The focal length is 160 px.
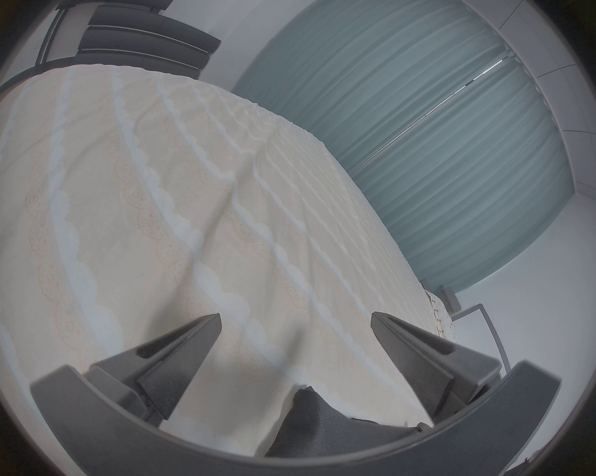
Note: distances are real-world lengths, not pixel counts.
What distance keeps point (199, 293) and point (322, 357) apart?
5.08 inches

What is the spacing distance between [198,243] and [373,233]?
24.86 inches

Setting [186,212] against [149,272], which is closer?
[149,272]

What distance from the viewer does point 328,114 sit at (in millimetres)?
1242

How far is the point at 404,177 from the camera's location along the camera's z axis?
120.6 centimetres

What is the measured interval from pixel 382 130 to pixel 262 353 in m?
1.59

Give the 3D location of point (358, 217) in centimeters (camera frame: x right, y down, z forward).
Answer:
(20.8, -7.2, 55.0)

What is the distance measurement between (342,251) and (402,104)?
59.56 inches

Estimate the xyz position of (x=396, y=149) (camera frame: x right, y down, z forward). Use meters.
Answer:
(0.818, -0.732, 1.148)

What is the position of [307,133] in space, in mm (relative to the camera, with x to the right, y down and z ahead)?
(55, -610, 865)

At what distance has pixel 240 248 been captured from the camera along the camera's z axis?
13.8 cm

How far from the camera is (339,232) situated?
33.7 centimetres

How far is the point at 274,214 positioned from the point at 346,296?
15.4 cm

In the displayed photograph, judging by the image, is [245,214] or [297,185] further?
[297,185]

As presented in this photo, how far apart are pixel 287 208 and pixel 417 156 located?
4.818ft

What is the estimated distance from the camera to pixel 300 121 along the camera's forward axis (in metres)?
1.35

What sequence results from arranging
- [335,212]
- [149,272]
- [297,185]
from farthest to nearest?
[335,212] > [297,185] > [149,272]

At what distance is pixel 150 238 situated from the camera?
0.277ft

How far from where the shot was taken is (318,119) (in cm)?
129.2

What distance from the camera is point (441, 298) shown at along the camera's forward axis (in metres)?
1.33

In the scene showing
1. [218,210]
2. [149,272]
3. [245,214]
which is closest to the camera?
[149,272]

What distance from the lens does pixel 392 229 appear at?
1.41 m

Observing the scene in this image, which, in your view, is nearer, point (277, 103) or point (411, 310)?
point (411, 310)
